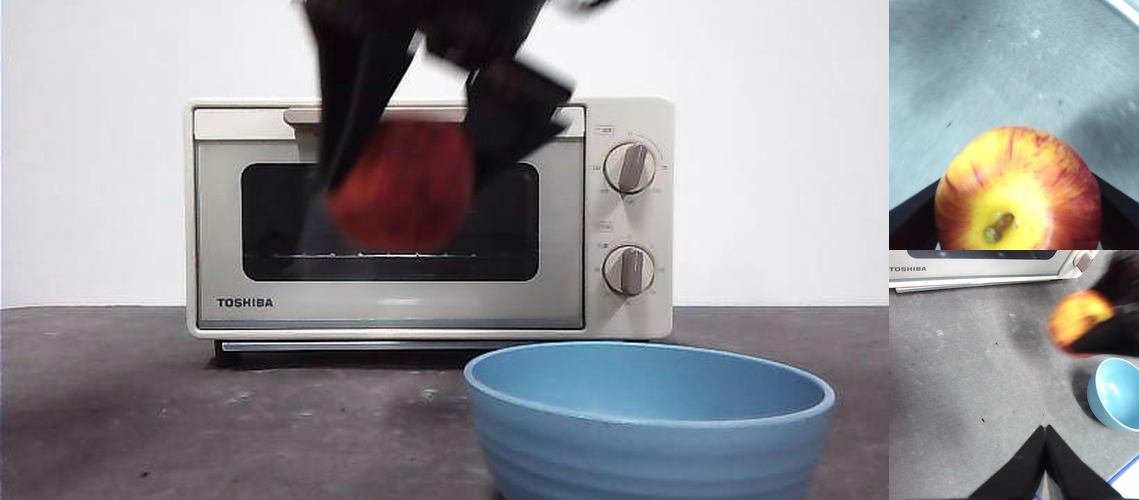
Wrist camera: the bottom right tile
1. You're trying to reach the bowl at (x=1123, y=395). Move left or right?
Right.
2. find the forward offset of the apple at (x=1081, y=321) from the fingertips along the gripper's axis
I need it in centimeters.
13.1 centimeters.
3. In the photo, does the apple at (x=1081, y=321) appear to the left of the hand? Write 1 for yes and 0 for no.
0
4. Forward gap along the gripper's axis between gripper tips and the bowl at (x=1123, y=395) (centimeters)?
28.2 centimeters.
